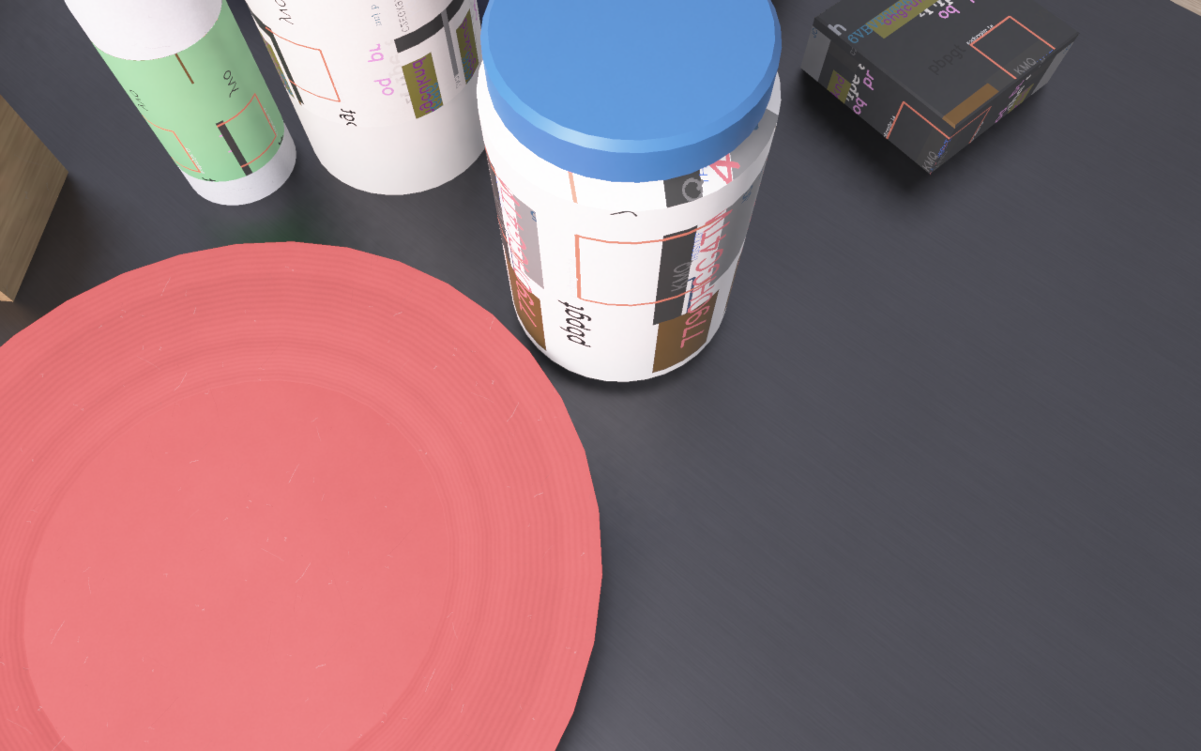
closer to camera (the box @ (934, 66) vs the surface at (606, 81)): surface at (606, 81)
point-to-point distance the box @ (934, 66)–the jar @ (626, 168) (inches): 8
farther object (the jar @ (626, 168) | the surface at (443, 382)): surface at (443, 382)
